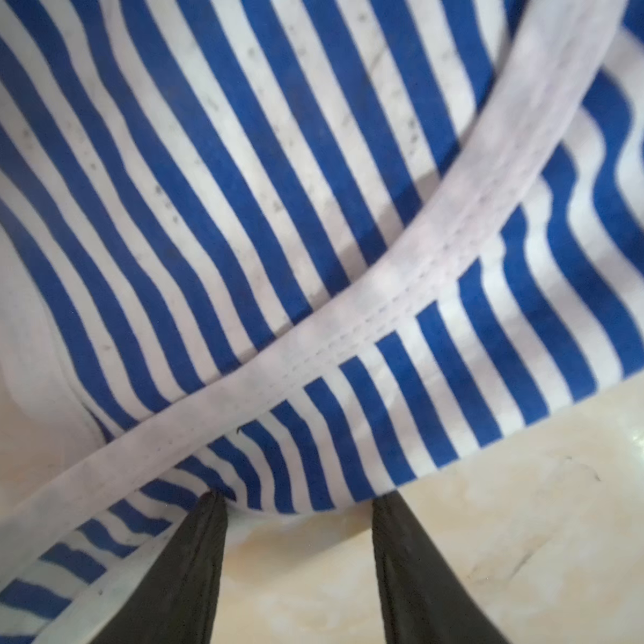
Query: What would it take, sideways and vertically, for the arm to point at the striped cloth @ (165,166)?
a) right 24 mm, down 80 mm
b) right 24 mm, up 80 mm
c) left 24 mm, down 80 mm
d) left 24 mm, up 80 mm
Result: d
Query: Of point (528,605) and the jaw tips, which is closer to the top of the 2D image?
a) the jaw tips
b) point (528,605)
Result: a
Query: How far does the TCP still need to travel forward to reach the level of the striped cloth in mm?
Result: 12 mm
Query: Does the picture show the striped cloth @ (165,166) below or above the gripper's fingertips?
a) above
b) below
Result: a
